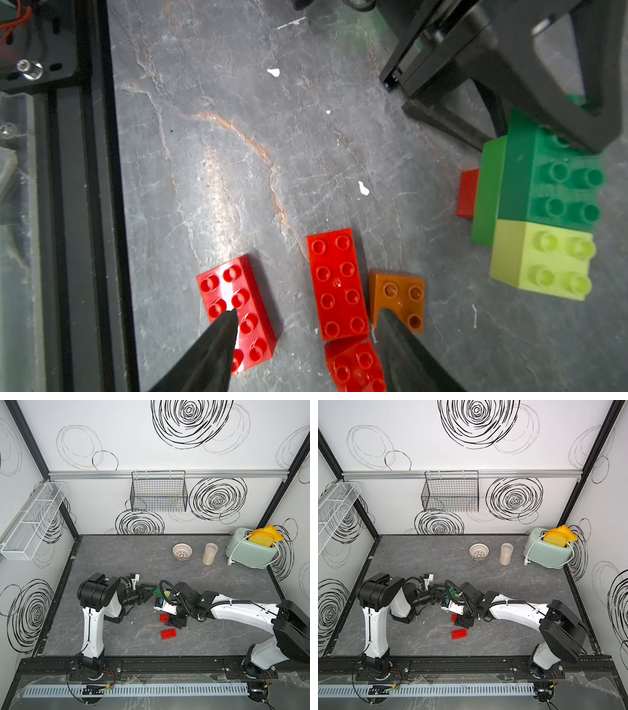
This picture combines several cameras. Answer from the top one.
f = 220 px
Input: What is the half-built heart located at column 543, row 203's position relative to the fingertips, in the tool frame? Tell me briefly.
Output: I'd say 11.3 cm right, 3.7 cm up and 3.2 cm forward.
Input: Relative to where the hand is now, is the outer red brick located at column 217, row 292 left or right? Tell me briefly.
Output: Should be left.
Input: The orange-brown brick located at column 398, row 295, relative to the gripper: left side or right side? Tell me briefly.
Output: Should be right.
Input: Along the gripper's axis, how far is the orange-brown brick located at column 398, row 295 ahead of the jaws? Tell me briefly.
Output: About 3.9 cm, forward only.
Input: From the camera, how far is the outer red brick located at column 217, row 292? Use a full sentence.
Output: The outer red brick located at column 217, row 292 sits about 14.7 cm away.
